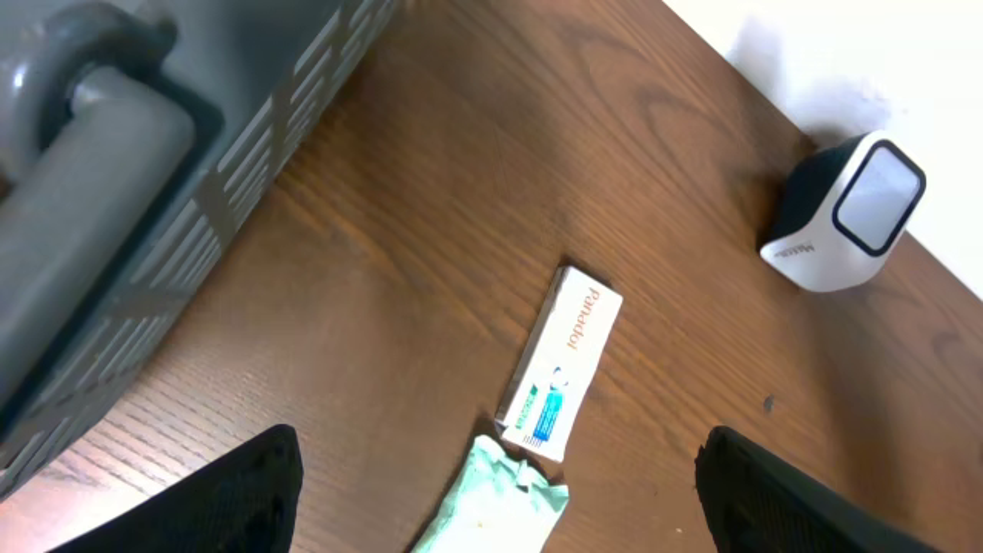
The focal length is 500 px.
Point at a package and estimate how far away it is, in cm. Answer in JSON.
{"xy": [569, 338], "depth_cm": 35.6}
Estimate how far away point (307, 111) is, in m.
0.255
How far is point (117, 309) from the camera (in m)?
0.164
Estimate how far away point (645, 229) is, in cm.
42.0
